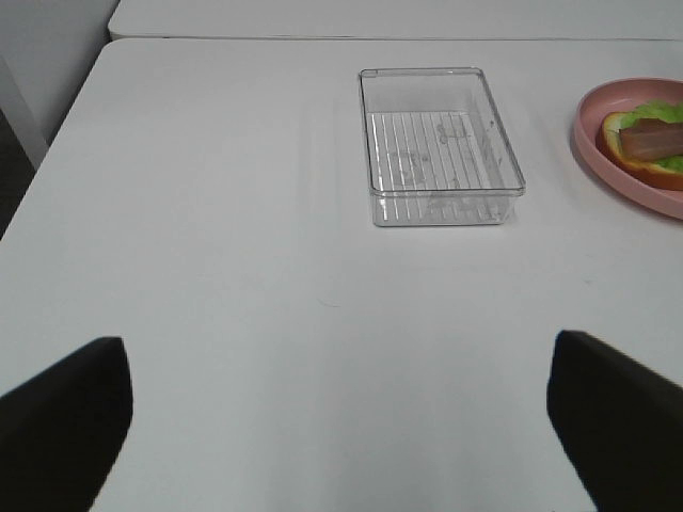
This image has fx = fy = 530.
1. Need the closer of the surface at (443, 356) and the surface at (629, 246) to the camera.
the surface at (443, 356)
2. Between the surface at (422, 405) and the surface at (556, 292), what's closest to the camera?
the surface at (422, 405)
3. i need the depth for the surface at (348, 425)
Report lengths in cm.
35.6 centimetres
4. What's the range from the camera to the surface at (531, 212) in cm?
49.4 centimetres
